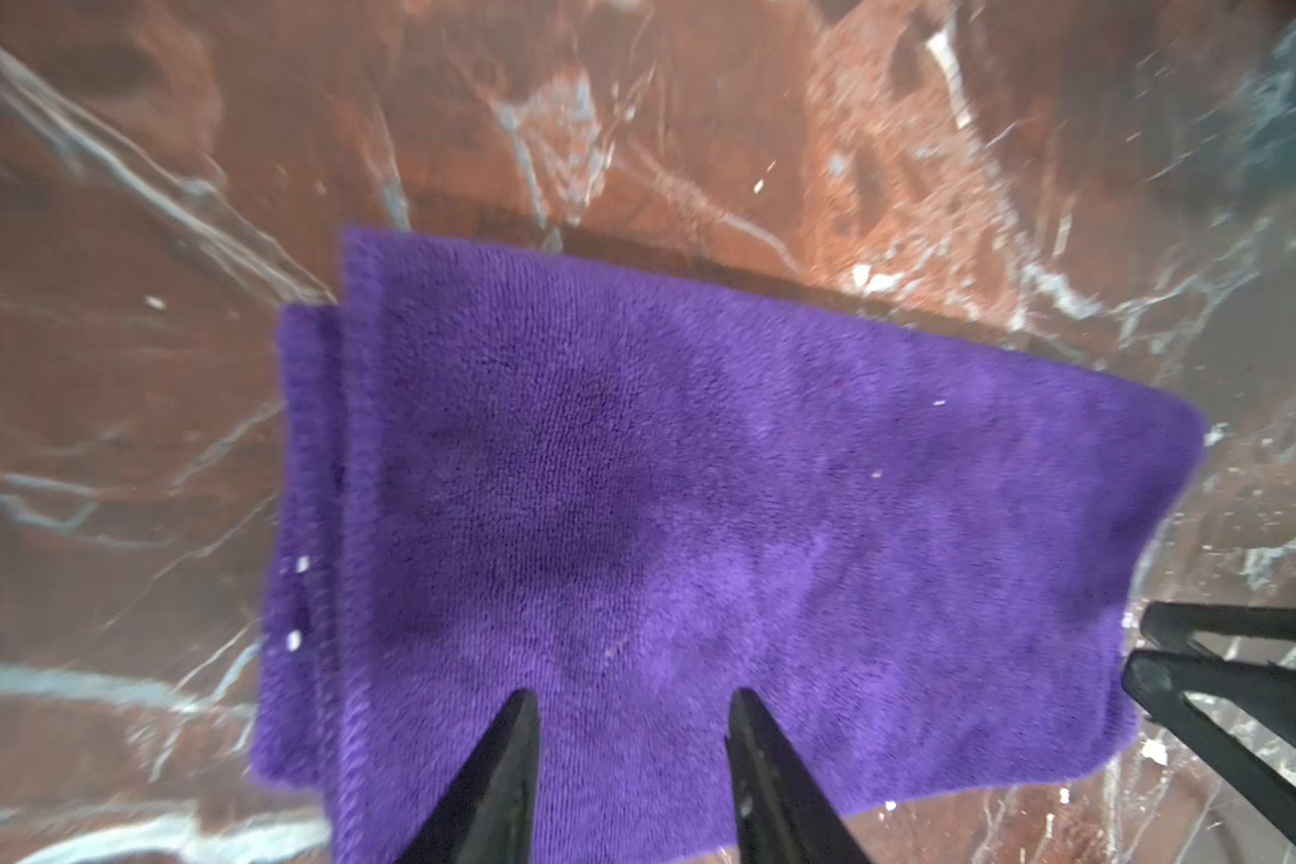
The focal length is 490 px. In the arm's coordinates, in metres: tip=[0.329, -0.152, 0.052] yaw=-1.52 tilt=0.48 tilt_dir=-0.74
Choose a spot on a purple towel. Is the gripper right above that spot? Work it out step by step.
Purple towel: at (639, 492)
Going straight down, the gripper lands at: (587, 641)
Gap right in the image ≈ 0.013 m
Gap up in the image ≈ 0.034 m
Image right, in the arm's axes = (cos(yaw), sin(yaw)) = (cos(-1.52), sin(-1.52)) = (0.051, -0.999)
Image up, in the arm's axes = (-sin(yaw), cos(yaw)) = (0.999, 0.051)
Move = gap right × image right + gap up × image up = 0.013 × (0.051, -0.999) + 0.034 × (0.999, 0.051) = (0.035, -0.011) m
New position = tip + move = (0.329, -0.152) + (0.035, -0.011) = (0.364, -0.163) m
Distance to move = √(0.035² + (-0.011)²) = 0.037 m
Lined up (within 0.02 m)? 0.037 ≥ 0.02, so no
